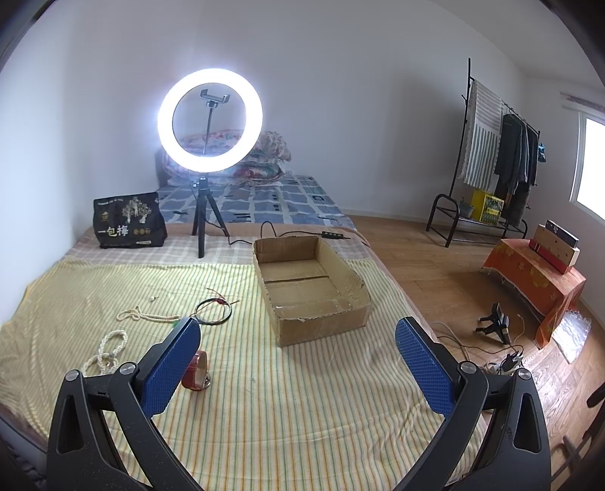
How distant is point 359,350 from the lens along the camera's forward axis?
35.3 centimetres

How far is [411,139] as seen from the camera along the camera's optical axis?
1685 millimetres

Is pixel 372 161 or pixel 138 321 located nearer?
pixel 138 321

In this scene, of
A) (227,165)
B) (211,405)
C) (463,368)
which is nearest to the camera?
(463,368)

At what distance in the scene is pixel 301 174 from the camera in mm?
1771

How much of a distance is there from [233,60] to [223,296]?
1723 mm

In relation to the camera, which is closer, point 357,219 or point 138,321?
point 138,321

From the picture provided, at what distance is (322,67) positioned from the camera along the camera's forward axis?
4.399ft

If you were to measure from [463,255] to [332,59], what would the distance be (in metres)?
1.84

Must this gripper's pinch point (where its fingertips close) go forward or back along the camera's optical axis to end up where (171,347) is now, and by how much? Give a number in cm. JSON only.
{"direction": "back", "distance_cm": 5.3}

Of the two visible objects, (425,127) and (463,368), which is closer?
(463,368)

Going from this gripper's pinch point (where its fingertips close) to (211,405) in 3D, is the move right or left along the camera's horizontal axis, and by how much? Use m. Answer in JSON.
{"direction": "left", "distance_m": 0.114}

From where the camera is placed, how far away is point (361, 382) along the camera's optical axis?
29.5cm

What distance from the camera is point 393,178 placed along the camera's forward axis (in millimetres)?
1863

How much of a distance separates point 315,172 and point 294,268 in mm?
1413

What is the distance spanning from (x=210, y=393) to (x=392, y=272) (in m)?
1.16

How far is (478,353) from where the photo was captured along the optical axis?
0.70 m

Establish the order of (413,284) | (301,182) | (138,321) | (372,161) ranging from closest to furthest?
(138,321)
(413,284)
(301,182)
(372,161)

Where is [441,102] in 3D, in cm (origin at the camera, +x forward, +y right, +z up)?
(149.7, 130.7, 135.0)

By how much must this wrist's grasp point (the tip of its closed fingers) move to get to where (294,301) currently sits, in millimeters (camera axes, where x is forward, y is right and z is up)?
(313, -7, -60)

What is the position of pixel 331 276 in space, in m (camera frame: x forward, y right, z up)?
(0.517, 0.074, -0.058)

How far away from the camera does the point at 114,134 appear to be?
0.64 m

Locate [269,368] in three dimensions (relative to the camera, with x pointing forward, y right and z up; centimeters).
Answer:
(31.0, -4.1, -17.3)

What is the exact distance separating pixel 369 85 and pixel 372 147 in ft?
1.74

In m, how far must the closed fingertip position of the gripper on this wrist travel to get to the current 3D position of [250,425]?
0.21

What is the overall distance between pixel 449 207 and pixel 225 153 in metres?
2.10

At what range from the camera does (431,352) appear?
0.07m
